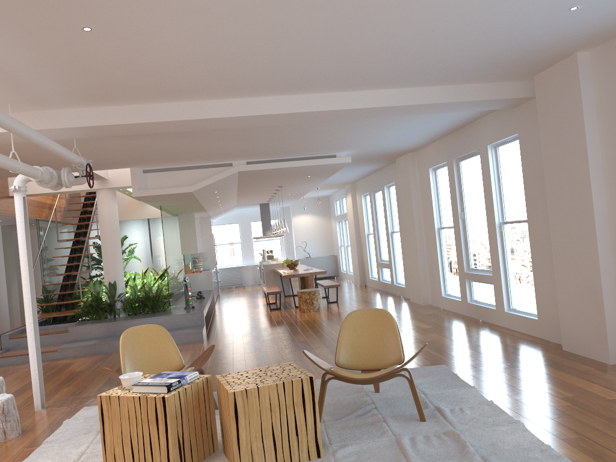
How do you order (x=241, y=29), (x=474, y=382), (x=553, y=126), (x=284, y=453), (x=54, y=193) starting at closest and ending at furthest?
(x=284, y=453), (x=241, y=29), (x=474, y=382), (x=553, y=126), (x=54, y=193)

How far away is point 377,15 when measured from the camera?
3509 mm

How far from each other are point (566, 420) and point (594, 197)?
2.13 metres

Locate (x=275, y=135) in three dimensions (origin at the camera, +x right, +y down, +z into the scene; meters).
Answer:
(-0.41, -1.20, 6.70)

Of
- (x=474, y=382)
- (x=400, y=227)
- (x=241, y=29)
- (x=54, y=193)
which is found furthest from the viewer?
(x=400, y=227)

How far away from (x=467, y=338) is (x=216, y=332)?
13.6 ft

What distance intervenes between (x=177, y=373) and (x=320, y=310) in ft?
21.5

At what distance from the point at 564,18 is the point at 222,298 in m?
11.7

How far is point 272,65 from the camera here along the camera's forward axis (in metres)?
4.31

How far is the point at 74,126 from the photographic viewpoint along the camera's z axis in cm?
495

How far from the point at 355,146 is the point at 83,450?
569cm

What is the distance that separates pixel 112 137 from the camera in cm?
589

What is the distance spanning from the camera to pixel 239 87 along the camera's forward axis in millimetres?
4810

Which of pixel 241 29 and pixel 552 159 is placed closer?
pixel 241 29

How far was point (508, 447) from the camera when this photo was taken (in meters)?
3.23

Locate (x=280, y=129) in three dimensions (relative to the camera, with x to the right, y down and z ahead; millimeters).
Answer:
(-325, -1211, 6334)

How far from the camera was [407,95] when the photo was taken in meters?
5.41

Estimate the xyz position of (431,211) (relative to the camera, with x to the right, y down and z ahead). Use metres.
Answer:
(2.06, -0.33, 8.95)

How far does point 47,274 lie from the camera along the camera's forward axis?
10064 millimetres

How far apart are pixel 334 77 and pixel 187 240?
883cm

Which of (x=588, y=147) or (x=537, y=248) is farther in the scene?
(x=537, y=248)

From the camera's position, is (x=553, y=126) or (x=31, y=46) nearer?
(x=31, y=46)

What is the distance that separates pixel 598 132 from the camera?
477cm
